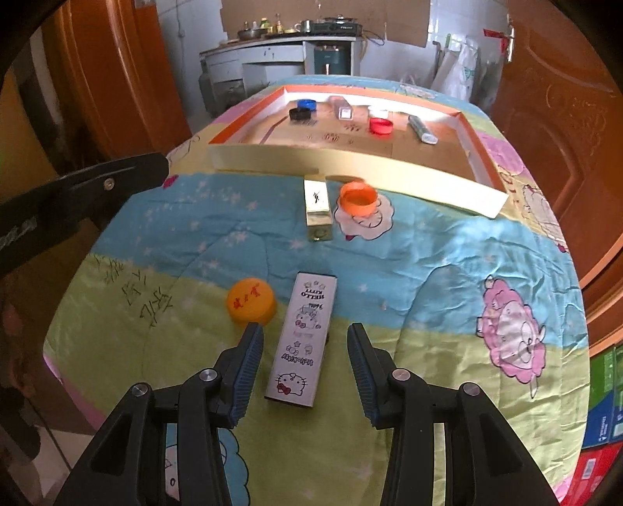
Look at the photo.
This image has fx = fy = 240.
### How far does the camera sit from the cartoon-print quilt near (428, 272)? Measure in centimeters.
15.1 cm.

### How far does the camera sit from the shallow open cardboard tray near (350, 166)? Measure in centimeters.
19.1 cm.

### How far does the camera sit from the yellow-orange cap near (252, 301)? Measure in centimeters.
13.7 cm.

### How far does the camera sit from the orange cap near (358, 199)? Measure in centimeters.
18.4 cm.

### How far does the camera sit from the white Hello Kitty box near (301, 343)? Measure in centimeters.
12.3 cm.

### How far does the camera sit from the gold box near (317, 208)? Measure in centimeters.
17.0 cm.

